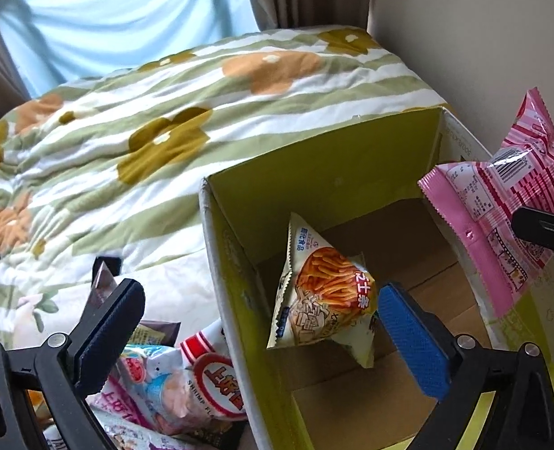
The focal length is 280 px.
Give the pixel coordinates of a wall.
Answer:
(487, 19)

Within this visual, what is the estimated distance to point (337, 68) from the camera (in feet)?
2.435

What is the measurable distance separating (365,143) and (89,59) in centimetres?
142.7

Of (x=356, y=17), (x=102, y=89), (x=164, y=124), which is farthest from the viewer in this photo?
(x=356, y=17)

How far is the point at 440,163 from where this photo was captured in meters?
0.261

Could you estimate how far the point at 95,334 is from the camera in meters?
0.070

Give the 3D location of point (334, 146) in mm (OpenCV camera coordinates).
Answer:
(51, -69, 235)

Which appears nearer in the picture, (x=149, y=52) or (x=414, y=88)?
(x=414, y=88)

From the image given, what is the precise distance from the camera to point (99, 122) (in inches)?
27.61

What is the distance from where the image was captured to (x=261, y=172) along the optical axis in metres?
0.227

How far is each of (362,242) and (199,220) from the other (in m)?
0.366

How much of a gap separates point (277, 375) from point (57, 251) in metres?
0.648

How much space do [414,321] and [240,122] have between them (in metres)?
0.677

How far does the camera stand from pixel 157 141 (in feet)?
2.133

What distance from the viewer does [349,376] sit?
0.234m

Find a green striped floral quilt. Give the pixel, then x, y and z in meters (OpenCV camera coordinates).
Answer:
(128, 118), at (-0.446, -0.315, 0.704)

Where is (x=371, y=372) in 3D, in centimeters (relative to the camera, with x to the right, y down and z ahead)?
(9.3, 14.5, 23.3)

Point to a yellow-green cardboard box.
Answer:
(245, 199)

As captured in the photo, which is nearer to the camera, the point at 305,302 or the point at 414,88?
the point at 305,302

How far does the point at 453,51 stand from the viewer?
64.4cm
